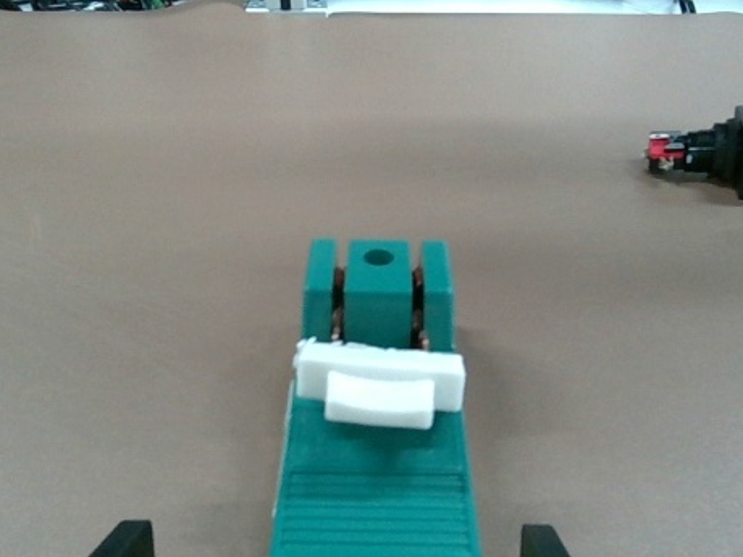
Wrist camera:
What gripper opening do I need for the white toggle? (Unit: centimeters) 1.1
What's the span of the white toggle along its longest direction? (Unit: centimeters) 2.4
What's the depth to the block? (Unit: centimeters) 13.8
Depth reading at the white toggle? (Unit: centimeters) 13.9
